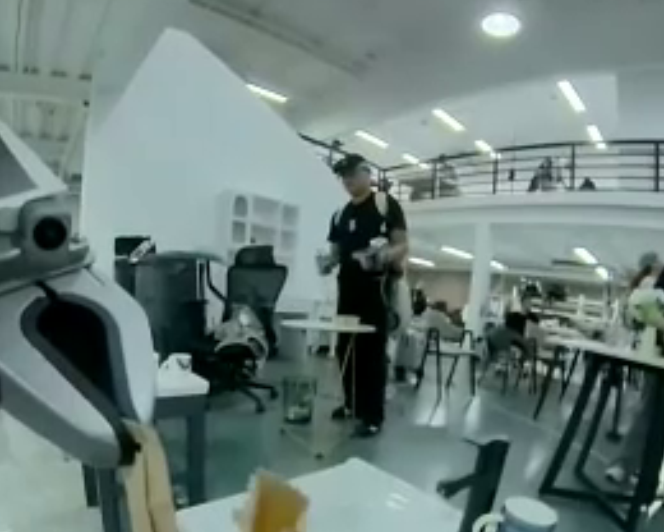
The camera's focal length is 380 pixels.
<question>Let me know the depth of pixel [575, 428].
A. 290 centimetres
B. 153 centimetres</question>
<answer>B</answer>
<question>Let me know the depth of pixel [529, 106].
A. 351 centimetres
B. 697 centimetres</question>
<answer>B</answer>
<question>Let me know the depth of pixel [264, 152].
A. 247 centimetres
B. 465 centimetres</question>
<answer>B</answer>
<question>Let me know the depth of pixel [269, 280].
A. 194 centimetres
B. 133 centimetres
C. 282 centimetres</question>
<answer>C</answer>
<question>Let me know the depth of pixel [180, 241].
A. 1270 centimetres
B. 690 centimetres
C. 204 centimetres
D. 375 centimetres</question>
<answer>D</answer>
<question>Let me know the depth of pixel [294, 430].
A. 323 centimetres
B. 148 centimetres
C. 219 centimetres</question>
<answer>C</answer>
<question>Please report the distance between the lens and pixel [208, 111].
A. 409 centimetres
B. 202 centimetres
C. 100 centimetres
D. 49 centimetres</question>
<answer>A</answer>
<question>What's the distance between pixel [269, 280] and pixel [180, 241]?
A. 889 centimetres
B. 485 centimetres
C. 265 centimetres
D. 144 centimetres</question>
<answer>D</answer>
